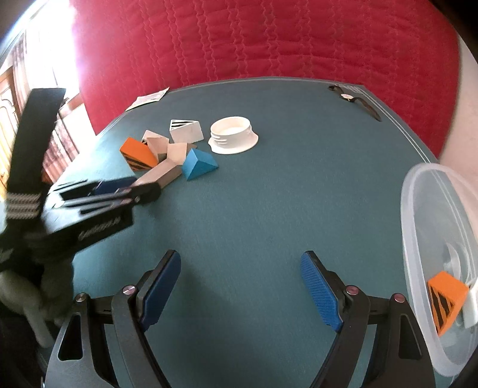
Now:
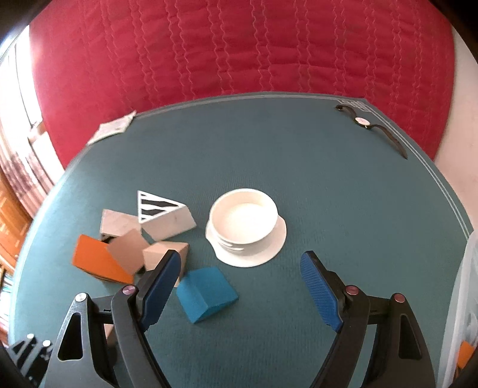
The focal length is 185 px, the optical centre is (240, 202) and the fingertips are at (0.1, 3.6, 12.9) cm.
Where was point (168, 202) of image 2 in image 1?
[188, 121]
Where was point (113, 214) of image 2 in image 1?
[151, 133]
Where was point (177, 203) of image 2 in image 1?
[193, 121]
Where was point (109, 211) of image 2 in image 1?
[149, 131]
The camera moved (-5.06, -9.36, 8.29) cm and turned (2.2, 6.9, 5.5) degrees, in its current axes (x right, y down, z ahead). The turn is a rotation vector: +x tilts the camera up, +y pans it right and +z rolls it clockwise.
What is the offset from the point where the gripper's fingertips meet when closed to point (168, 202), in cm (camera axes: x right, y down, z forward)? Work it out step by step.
Match in image 1: (188, 121)
Lens distortion: too large to triangulate
Estimated depth: about 13.9 cm
Right of the camera: about -5.6 cm
Down from the camera: about 0.0 cm
Offset = (right, down, depth) - fingertips = (-5.6, 0.0, 13.9) - (0.1, 3.6, 12.9) = (-5.7, -3.6, 1.0) cm
Between the fingers? no
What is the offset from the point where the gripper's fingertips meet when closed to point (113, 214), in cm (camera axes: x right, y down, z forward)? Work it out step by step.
Match in image 1: (151, 133)
Lens distortion: too large to triangulate
Estimated depth: about 14.7 cm
Right of the camera: about -12.2 cm
Down from the camera: about 1.1 cm
Offset = (right, down, depth) - fingertips = (-12.2, 1.1, 14.7) - (0.1, 3.6, 12.9) = (-12.3, -2.5, 1.8) cm
Between the fingers? no
